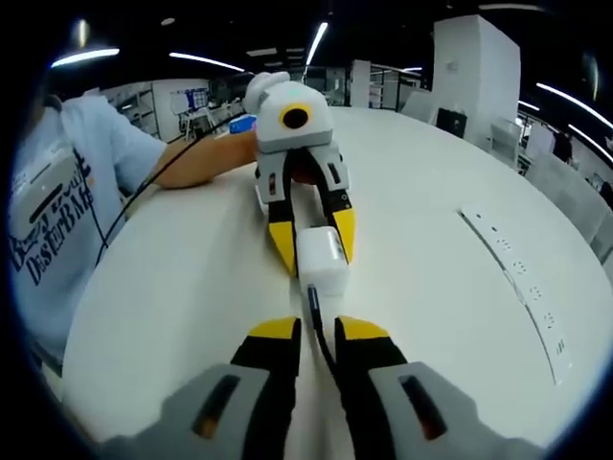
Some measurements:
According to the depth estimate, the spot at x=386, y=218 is twenty-four centimetres from the camera.
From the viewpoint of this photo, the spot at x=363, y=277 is eighteen centimetres away.
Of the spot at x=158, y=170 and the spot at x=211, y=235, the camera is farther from the spot at x=158, y=170.
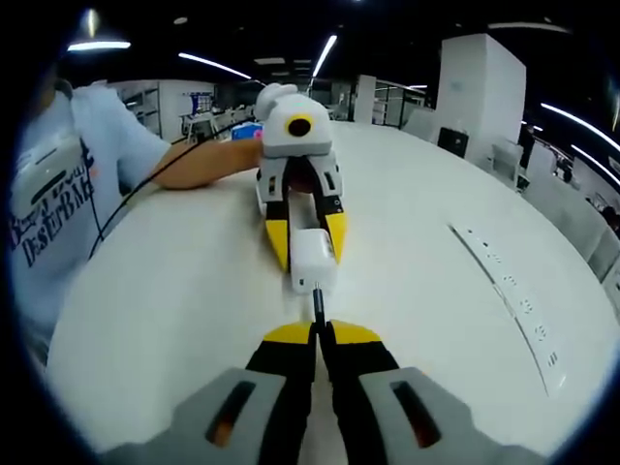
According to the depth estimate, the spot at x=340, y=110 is five hundred thirty-six centimetres from the camera.
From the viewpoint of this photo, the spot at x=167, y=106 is three hundred twenty-two centimetres away.
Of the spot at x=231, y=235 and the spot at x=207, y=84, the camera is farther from the spot at x=207, y=84.
